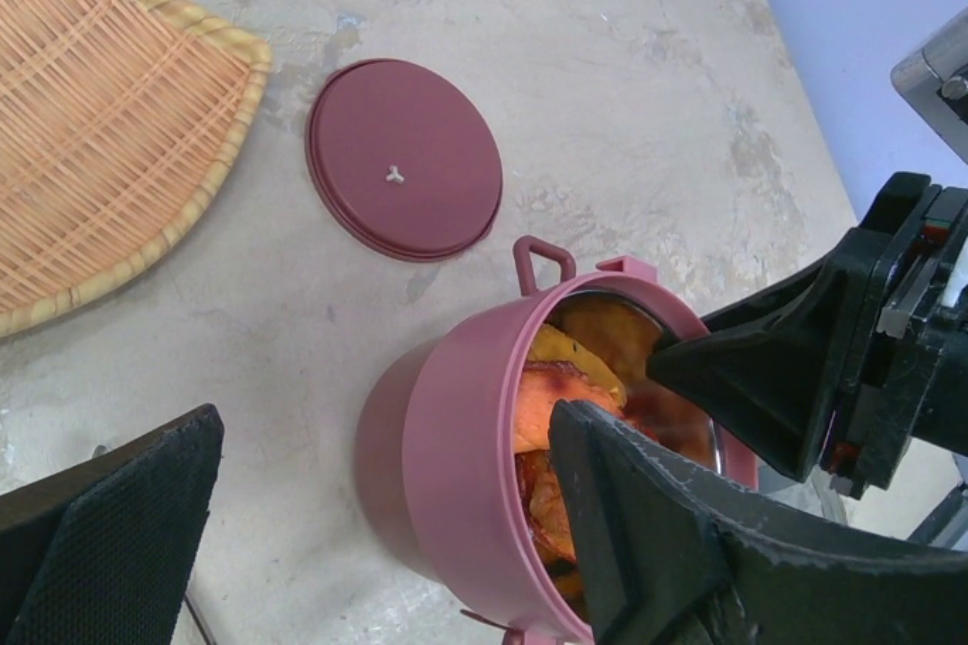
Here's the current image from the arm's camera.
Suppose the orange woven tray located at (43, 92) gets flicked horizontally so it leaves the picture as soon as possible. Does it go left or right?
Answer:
Left.
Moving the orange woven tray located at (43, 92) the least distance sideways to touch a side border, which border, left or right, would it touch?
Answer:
Left.
